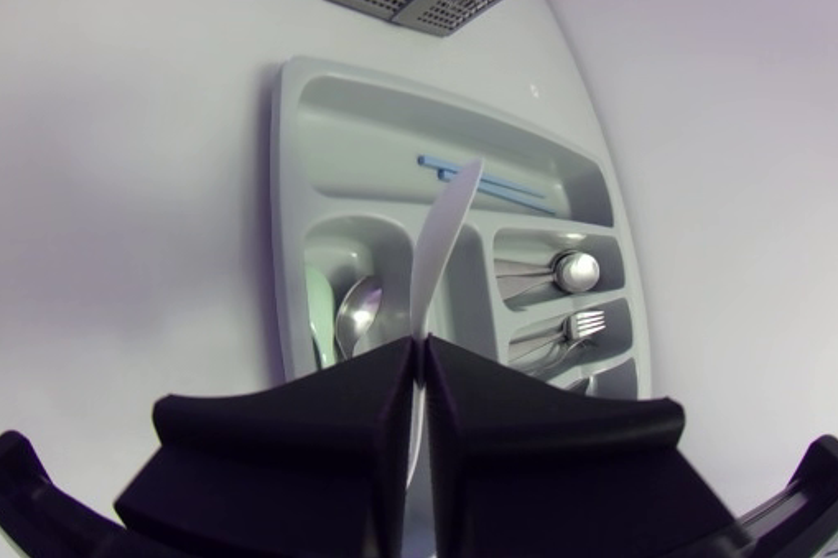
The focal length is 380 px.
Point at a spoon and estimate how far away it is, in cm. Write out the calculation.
Position in the image: (358, 311)
Endpoints: (337, 344), (376, 280)
Size in pixels = √((376 − 337)² + (344 − 280)²) = 75 px
Real size ≈ 4.0 cm
Depth = focal length × real size ÷ size in pixels = 380 × 4.0 ÷ 75 = 20.3 cm
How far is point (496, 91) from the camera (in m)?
0.376
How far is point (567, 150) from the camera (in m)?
0.338
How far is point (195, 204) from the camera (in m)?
0.156
